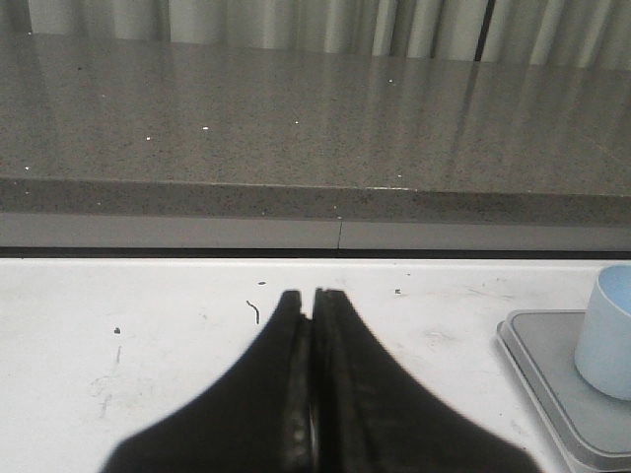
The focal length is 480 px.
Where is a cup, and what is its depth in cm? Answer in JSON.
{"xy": [603, 349], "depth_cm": 35.6}
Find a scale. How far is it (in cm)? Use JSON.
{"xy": [588, 423], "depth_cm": 34.9}
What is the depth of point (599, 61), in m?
1.183
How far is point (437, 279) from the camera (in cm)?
54.7
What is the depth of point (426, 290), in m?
0.528
